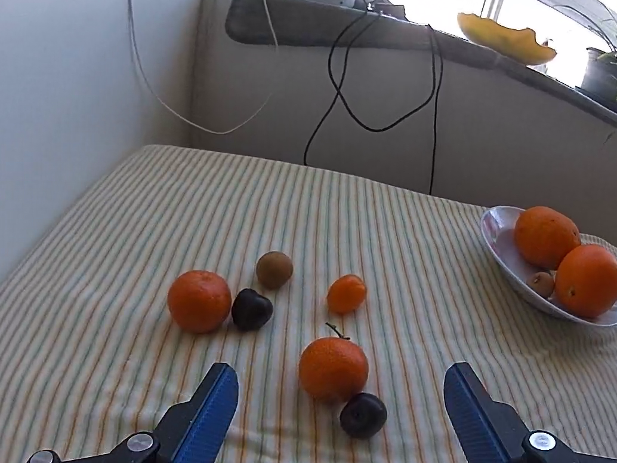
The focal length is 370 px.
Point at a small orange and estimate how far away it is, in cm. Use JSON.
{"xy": [200, 299], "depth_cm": 19.6}
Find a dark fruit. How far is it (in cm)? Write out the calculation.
Position in the image: (363, 416)
Opposite edges: (346, 433), (380, 399)
Span in pixels = √((380 - 346)² + (433 - 399)²) = 48 px
Physical span ≈ 2.4 cm
Distance = focal length × physical span / span in pixels = 370 × 2.4 / 48 = 18.5 cm
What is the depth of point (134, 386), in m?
0.169
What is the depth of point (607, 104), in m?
0.515
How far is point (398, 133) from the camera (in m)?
0.555
